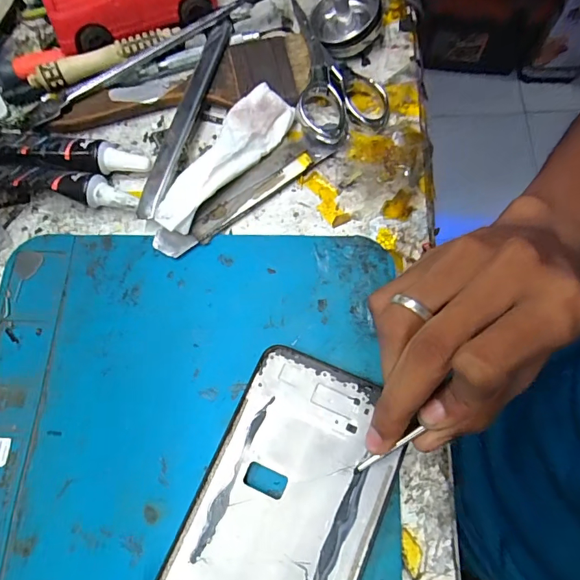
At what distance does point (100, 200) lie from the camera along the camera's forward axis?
226 millimetres

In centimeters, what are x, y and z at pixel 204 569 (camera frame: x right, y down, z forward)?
(-3.4, 11.1, 16.7)

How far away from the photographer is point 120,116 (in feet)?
0.826

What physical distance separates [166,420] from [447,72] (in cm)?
133.4

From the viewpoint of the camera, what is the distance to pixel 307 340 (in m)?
0.201

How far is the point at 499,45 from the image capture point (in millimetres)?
1168

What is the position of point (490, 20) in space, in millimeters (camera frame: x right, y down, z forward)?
(505, -674, 1085)

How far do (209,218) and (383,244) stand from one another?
0.294ft

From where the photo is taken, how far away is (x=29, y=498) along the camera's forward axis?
18.7 centimetres

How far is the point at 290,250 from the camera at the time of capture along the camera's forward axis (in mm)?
217

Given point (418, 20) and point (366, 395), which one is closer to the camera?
point (366, 395)

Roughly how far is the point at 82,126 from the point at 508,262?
23.6 centimetres

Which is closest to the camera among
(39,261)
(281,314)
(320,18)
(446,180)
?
(281,314)

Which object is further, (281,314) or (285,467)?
(281,314)

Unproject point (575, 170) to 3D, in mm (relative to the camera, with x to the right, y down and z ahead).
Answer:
(164, -68, 244)

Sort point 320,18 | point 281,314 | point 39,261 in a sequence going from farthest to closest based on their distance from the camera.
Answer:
point 320,18, point 39,261, point 281,314

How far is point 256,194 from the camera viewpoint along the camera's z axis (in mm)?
227

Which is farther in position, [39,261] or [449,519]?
[39,261]

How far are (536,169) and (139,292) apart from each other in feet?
4.524

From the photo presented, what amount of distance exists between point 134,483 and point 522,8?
1301 millimetres

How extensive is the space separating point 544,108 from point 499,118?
12.8 cm

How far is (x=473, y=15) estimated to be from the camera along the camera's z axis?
3.625 ft

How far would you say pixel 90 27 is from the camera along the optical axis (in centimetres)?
24.6
